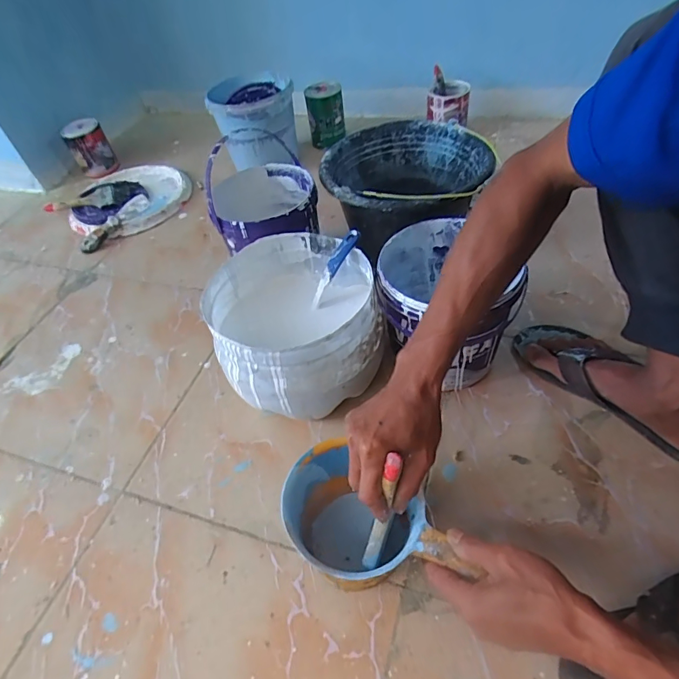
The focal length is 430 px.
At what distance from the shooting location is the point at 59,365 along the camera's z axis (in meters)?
0.77

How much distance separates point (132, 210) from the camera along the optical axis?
3.333 ft

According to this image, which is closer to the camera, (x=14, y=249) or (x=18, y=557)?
(x=18, y=557)

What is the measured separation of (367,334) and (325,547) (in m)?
0.26

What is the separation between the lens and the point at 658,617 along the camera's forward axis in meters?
0.40

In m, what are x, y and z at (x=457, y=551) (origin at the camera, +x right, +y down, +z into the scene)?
(0.105, 0.189, 0.382)

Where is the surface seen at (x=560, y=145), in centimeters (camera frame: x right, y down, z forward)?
(19.2, -16.8, 37.0)

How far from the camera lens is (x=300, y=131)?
1241mm

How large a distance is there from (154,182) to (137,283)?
0.41m

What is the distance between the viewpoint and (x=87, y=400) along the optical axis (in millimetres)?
708

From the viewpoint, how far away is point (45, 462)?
64.1 centimetres

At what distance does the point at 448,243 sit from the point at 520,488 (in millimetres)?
352

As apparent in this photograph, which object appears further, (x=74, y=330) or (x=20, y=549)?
(x=74, y=330)

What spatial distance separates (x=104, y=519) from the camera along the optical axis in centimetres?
57.2

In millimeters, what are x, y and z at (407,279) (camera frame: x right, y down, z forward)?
(107, -93, 670)

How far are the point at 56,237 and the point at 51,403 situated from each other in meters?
0.48

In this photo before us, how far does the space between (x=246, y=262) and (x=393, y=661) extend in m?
0.52

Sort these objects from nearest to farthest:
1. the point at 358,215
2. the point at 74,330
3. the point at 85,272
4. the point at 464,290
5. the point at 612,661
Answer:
the point at 612,661 → the point at 464,290 → the point at 358,215 → the point at 74,330 → the point at 85,272

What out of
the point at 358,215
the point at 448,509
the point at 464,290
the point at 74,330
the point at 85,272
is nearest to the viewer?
the point at 464,290

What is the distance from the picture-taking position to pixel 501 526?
509 millimetres

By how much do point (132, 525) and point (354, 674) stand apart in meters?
0.33

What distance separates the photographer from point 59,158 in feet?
3.86

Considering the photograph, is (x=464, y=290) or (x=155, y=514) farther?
(x=155, y=514)
